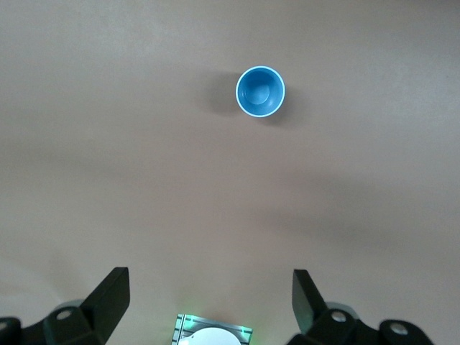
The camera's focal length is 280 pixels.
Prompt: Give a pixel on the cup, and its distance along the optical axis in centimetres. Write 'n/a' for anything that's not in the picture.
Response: (259, 92), 54.4 centimetres

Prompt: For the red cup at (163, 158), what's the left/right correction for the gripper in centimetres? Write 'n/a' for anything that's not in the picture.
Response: n/a

